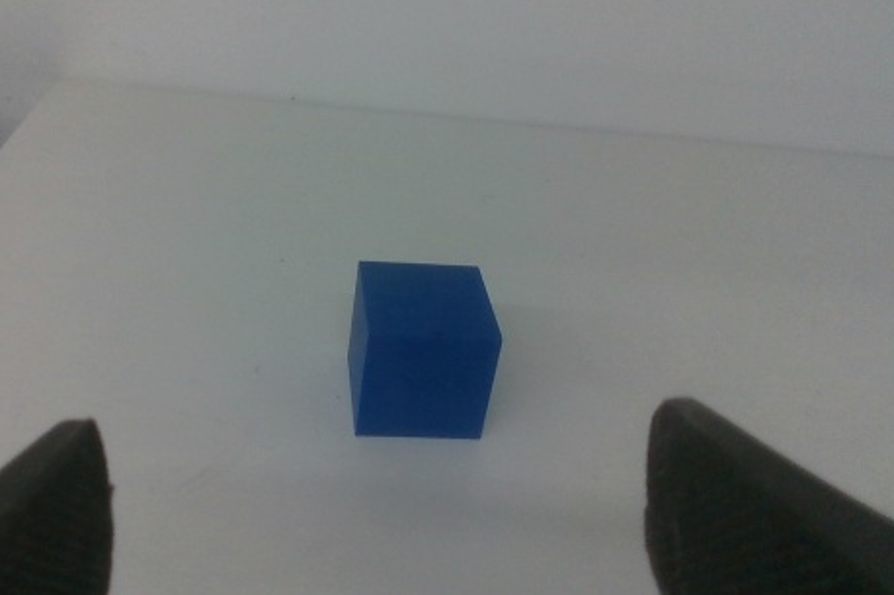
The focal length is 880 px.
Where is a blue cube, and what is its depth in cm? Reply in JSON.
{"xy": [424, 342], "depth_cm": 31.6}
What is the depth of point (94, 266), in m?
0.43
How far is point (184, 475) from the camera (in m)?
0.32
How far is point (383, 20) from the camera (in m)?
0.60
